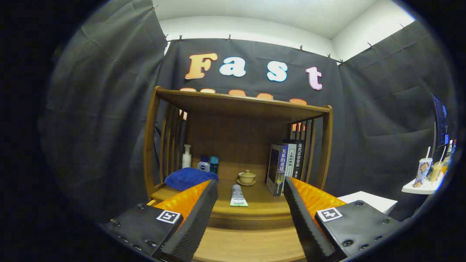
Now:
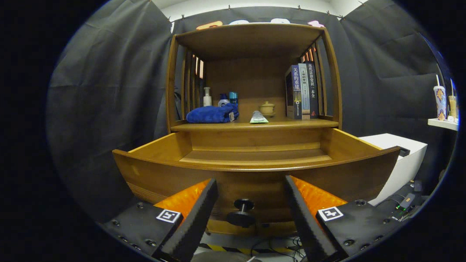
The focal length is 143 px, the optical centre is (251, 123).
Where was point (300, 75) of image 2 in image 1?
[287, 157]
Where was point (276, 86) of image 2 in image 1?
[259, 152]
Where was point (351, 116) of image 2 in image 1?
[329, 169]
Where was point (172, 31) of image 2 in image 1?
[165, 54]
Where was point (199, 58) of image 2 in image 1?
[182, 111]
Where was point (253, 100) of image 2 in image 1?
[234, 164]
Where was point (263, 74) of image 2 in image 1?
[248, 137]
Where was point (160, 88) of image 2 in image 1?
[141, 120]
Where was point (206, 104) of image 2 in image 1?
[185, 163]
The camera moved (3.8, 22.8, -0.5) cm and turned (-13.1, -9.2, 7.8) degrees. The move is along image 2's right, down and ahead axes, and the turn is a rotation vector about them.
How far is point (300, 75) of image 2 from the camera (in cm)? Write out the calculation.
In image 1: (287, 157)
Lens distortion: too large to triangulate
Estimated depth ~ 53.7 cm
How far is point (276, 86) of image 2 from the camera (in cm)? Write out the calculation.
In image 1: (259, 152)
Lens distortion: too large to triangulate
Estimated depth ~ 78.1 cm
